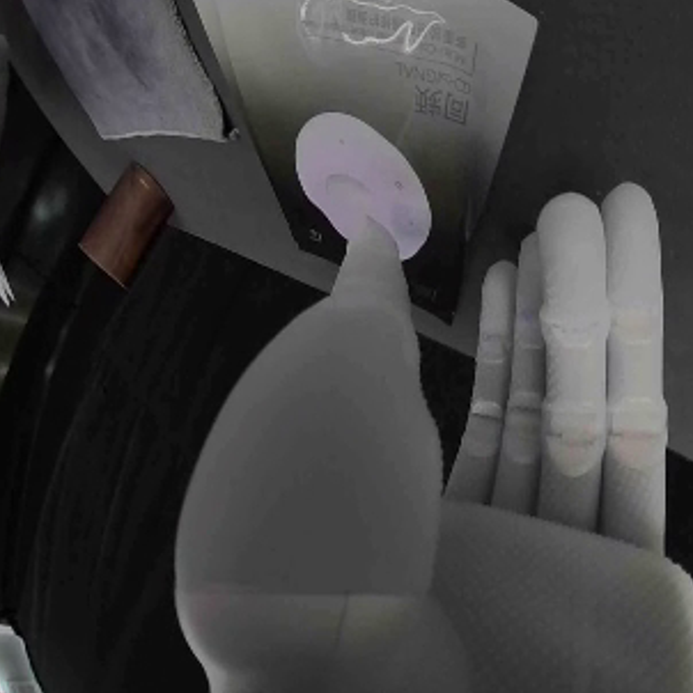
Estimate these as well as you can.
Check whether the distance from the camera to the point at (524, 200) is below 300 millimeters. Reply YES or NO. YES
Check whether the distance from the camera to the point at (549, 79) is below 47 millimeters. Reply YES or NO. NO
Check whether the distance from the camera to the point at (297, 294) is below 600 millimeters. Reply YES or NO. NO
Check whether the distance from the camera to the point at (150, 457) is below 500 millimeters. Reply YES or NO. NO
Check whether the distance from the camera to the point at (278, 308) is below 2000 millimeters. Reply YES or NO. YES
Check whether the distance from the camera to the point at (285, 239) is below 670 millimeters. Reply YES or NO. YES
